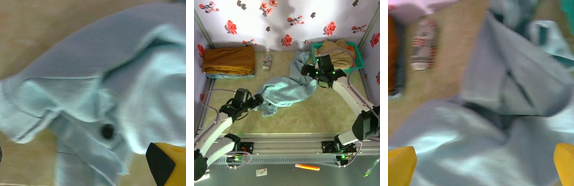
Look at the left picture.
I'm wondering whether the dark button seen at (107, 131) is less wide than 3 cm. Answer in JSON.

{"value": true}

I'd like the distance from the camera to the dark button seen at (107, 131). Use cm. No need to be exact. Answer in JSON.

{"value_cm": 20}

